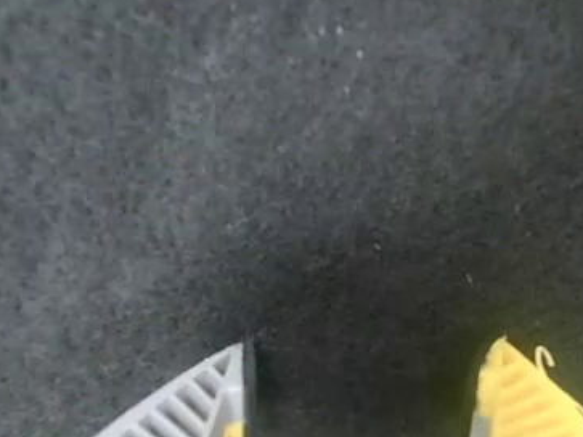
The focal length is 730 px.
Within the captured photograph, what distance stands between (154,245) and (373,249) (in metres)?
0.033

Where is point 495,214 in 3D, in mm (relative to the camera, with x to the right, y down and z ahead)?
(31, -1, 108)

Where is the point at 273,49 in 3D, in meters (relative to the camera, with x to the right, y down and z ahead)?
(-0.002, -0.023, 0.101)

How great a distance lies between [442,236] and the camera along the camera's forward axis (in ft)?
0.360

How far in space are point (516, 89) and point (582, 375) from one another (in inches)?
1.95

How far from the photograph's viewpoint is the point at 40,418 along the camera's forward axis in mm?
119

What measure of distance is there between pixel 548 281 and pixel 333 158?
0.040 m

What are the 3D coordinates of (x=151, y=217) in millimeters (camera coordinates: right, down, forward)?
(-21, 0, 109)

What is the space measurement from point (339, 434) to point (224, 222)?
0.042m

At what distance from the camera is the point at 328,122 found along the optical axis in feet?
0.340

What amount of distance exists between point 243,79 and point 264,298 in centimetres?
3.3

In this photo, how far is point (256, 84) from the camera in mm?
103

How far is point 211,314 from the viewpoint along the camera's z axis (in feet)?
0.373

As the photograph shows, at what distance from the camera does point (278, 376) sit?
11.7 cm

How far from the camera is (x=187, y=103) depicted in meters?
0.104

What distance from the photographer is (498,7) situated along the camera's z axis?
3.87 inches

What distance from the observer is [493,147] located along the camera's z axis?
105 mm
